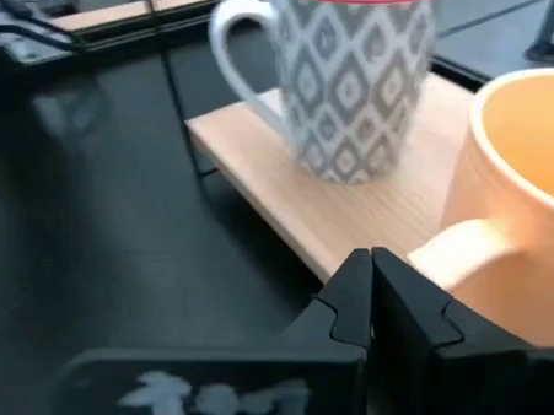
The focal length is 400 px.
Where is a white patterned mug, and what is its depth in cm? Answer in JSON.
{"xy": [354, 73], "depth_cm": 17.1}
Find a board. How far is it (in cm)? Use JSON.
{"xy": [340, 206], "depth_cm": 21.4}
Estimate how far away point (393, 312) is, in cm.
7.9
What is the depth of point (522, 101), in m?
0.138
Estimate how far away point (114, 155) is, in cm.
31.2
